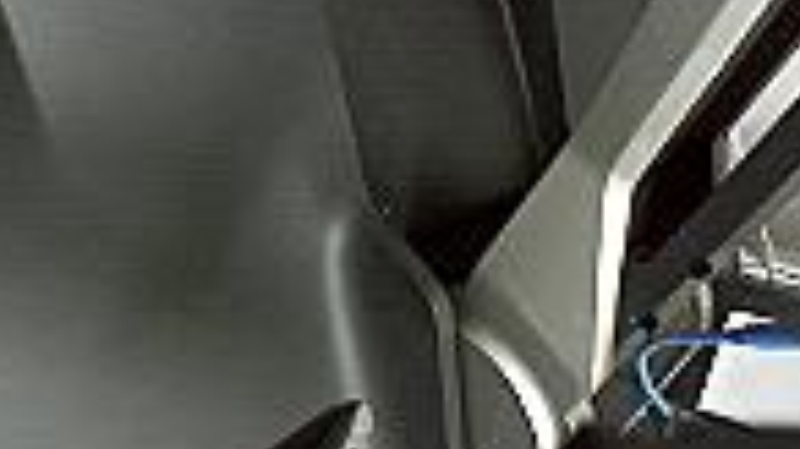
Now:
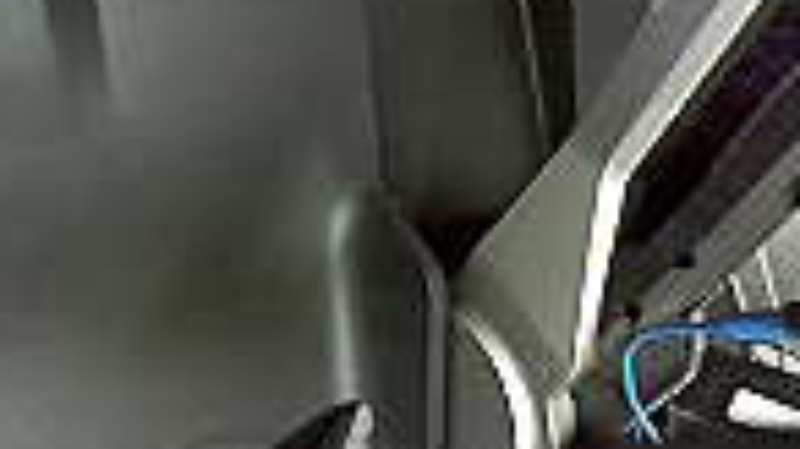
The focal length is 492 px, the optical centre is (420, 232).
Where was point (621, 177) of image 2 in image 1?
[627, 186]
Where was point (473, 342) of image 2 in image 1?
[485, 358]
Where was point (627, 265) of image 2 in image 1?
[639, 277]
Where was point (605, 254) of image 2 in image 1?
[616, 264]
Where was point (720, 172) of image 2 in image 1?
[734, 180]
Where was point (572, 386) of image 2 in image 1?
[593, 395]
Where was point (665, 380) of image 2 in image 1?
[678, 353]
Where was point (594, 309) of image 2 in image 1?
[609, 322]
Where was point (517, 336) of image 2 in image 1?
[533, 353]
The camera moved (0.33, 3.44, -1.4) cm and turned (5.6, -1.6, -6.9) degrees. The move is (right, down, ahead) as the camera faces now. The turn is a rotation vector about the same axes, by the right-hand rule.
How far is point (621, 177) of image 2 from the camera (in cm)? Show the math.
In image 1: (627, 186)
Lens distortion: small
Corrected for the turn = (627, 186) rotated by (-5.6, 1.6, 6.9) degrees = (644, 260)
Shift in y = 260 - 177 = 83 px
Pixels from centre = 260 - 232 = 28 px
Depth = (focal length * move down - pixels from centre * move ahead) / shift = (492 * 3.44 - 28 * (-1.4)) / 83 = (1692.48 - (-39.2)) / 83 = 1731.68 / 83 = 20.9 cm
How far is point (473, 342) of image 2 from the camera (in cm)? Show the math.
In image 1: (485, 358)
Lens distortion: small
Corrected for the turn = (485, 358) rotated by (-5.6, 1.6, 6.9) degrees = (482, 419)
Shift in y = 419 - 342 = 77 px
Pixels from centre = 419 - 232 = 187 px
Depth = (focal length * move down - pixels from centre * move ahead) / shift = (492 * 3.44 - 187 * (-1.4)) / 77 = (1692.48 - (-261.8)) / 77 = 1954.28 / 77 = 25.4 cm
